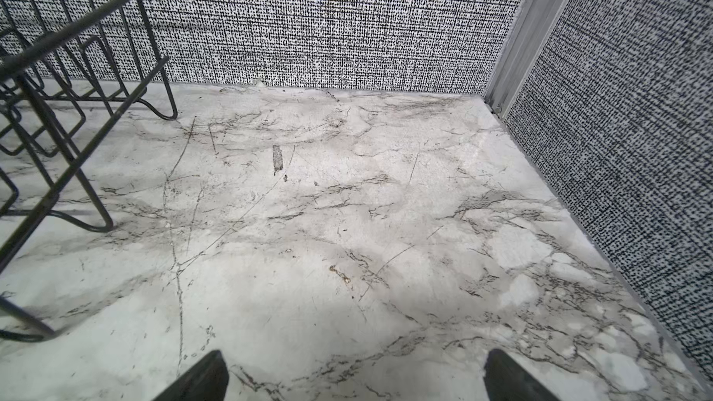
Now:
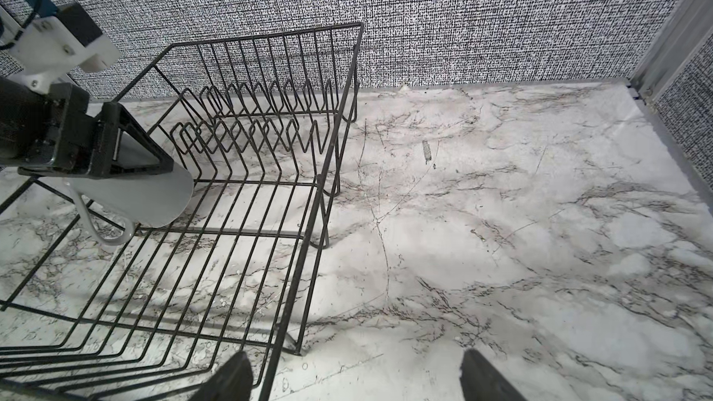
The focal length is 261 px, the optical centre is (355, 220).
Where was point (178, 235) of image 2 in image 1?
out of view
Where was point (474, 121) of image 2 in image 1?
[339, 125]
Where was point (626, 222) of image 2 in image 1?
[505, 237]
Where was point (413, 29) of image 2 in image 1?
[261, 10]
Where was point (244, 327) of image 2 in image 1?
out of view
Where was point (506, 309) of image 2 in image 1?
[379, 398]
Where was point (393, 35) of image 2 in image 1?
[235, 14]
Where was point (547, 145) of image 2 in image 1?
[419, 152]
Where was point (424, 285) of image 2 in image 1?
[246, 380]
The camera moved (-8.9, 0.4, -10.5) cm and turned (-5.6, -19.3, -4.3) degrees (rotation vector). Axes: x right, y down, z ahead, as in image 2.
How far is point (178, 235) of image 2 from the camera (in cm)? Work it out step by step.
In image 1: out of view, so can't triangulate
Estimated depth ≈ 37.0 cm
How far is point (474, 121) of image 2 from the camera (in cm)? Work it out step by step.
In image 1: (339, 125)
Lens distortion: small, but non-square pixels can throw off triangulation
Estimated depth ≈ 41.3 cm
